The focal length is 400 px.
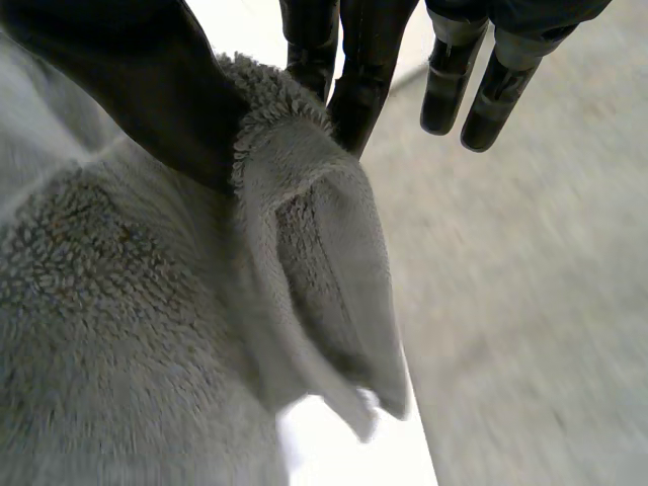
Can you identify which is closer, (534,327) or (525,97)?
(534,327)

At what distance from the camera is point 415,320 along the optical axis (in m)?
0.631

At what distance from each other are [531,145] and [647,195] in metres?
0.182

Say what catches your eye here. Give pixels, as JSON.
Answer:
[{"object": "towel", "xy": [303, 243]}]

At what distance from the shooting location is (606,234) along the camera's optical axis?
52.7 centimetres

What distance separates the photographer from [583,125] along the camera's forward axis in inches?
24.04

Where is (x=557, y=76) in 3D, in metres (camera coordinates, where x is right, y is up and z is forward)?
(0.404, 0.279, 0.674)

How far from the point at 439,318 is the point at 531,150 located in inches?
12.26

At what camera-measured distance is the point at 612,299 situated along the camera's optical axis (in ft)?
1.620

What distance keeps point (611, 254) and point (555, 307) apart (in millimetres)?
98

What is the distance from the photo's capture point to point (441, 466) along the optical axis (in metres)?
0.520

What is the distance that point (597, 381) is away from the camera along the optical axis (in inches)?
18.37

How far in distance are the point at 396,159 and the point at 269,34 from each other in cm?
33.9

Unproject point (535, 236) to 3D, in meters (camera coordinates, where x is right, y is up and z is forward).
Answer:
(0.314, 0.005, 0.581)

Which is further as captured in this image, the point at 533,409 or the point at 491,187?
the point at 491,187

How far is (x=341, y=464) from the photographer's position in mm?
341

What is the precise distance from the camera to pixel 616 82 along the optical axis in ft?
2.005
